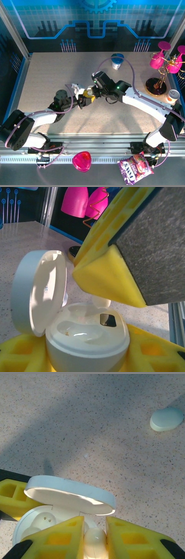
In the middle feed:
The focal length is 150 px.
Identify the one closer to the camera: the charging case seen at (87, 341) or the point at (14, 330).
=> charging case seen at (87, 341)
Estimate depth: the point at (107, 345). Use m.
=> 0.060
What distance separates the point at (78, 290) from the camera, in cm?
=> 41.4
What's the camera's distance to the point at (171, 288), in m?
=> 0.064
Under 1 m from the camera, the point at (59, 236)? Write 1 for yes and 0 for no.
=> 1
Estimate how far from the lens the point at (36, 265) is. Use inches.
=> 2.2
